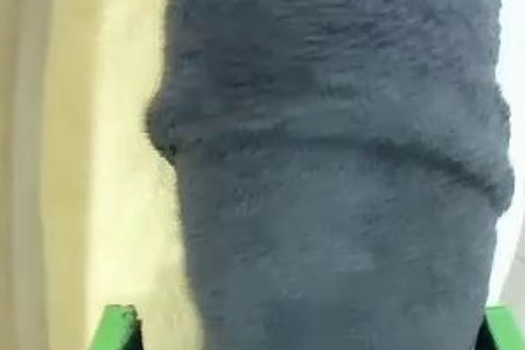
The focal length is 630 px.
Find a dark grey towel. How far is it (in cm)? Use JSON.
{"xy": [328, 118], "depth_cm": 10.8}
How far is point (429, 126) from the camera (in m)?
0.11
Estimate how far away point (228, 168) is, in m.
0.11
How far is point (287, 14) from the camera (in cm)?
10.7
